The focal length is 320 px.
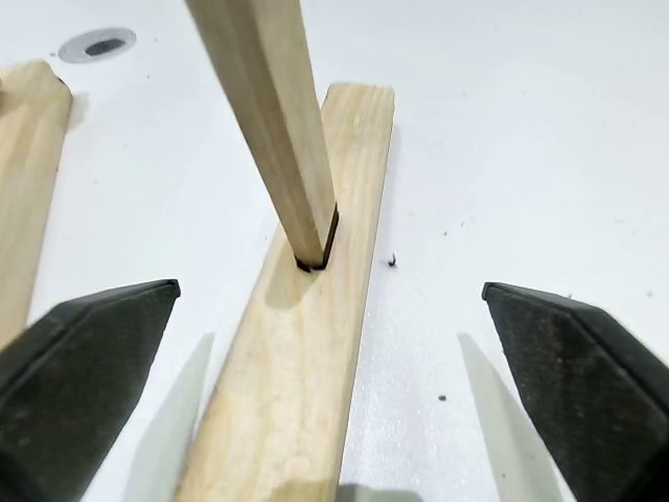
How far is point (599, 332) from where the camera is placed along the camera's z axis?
6.0 centimetres

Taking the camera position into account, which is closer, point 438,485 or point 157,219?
point 438,485

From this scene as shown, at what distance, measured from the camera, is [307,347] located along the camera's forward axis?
0.094 m

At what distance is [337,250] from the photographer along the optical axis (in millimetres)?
112

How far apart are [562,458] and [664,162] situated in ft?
0.643

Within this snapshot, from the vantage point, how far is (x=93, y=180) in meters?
0.173

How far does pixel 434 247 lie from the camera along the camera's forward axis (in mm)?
142

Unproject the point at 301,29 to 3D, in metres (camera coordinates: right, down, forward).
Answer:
(-0.006, -0.046, 0.061)

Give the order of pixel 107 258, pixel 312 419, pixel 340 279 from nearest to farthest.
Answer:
pixel 312 419 < pixel 340 279 < pixel 107 258

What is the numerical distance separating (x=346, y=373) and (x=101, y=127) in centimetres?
22.1

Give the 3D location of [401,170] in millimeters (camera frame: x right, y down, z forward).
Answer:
(38, -53, 172)

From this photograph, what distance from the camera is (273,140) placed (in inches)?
2.54

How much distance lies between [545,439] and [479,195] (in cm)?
11.9

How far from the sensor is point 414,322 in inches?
4.82

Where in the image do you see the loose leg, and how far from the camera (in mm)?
[303,345], 94 mm

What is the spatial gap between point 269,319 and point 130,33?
0.327 metres

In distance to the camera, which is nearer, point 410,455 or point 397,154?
point 410,455

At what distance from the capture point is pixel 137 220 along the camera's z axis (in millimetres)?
156
